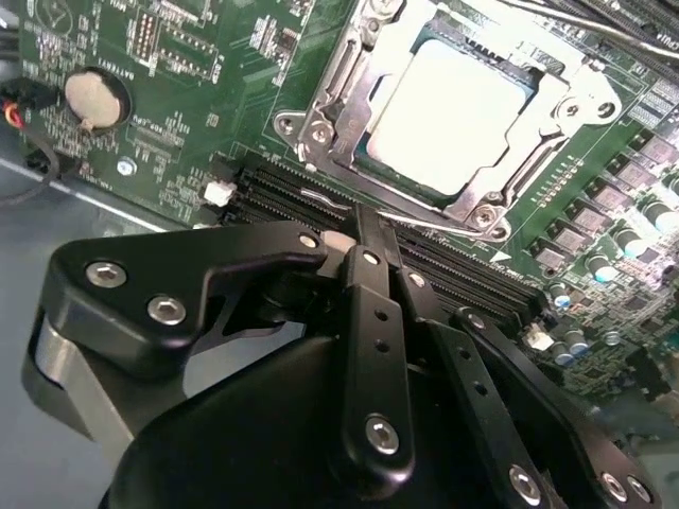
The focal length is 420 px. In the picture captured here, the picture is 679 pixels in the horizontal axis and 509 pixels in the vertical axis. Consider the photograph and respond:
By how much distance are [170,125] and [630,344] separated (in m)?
0.231

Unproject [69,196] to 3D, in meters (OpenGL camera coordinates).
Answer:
(-0.111, 0.023, -0.171)

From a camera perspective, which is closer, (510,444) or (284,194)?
(510,444)

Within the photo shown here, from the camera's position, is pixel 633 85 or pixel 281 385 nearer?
pixel 281 385

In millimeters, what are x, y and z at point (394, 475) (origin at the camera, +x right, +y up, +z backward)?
(8, -31, -59)

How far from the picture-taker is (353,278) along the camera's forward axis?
0.105 m

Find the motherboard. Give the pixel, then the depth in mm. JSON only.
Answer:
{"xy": [192, 95], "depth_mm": 153}

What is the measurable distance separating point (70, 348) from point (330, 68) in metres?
0.112

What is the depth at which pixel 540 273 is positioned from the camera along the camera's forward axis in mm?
183

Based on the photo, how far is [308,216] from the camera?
0.175m

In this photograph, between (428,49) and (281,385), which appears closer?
(281,385)

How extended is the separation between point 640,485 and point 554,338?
0.130 meters

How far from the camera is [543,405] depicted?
95 millimetres

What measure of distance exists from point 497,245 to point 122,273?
0.486 feet

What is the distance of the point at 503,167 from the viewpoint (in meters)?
0.150

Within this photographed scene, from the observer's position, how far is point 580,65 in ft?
0.435

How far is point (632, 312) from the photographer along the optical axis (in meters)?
0.190

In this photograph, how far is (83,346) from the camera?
68mm
